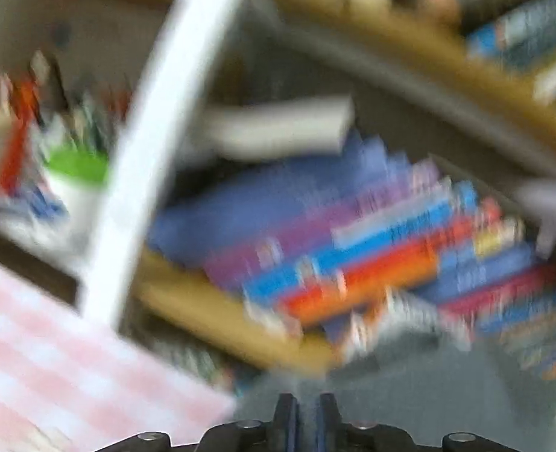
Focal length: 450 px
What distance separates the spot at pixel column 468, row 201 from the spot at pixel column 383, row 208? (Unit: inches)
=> I get 3.1 in.
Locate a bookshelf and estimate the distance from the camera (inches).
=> column 371, row 265, 15.7 in
